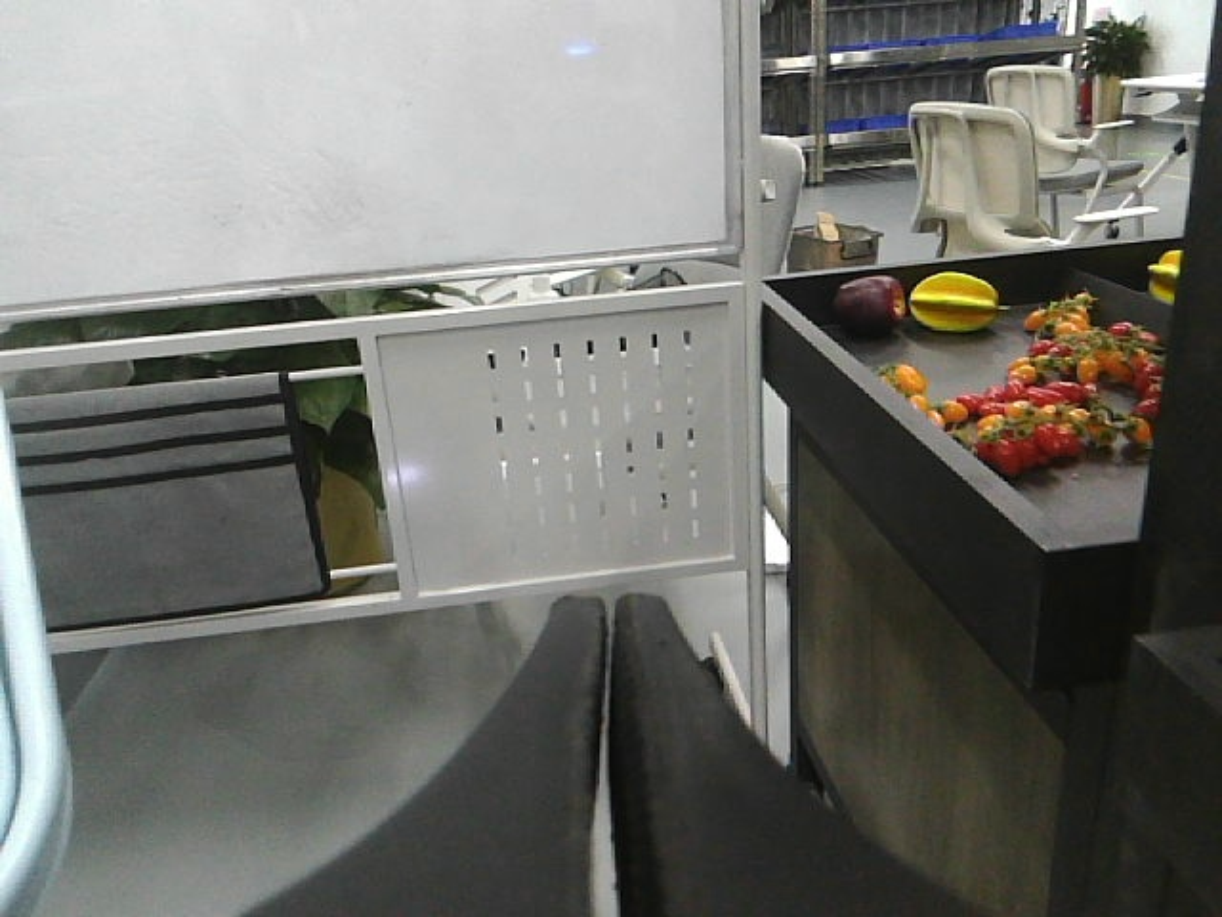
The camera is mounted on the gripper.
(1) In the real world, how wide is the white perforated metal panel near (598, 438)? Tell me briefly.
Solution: Somewhere near 43.2 cm.
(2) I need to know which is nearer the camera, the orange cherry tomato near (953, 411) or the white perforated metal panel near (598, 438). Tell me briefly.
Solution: The orange cherry tomato is the nearer one.
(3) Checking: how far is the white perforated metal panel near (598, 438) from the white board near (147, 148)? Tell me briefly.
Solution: About 58.5 cm apart.
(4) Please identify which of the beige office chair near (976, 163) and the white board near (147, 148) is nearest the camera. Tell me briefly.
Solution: It looks like the white board is nearer.
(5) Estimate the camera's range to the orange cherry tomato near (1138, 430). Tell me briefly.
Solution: I'd say 83.2 cm.
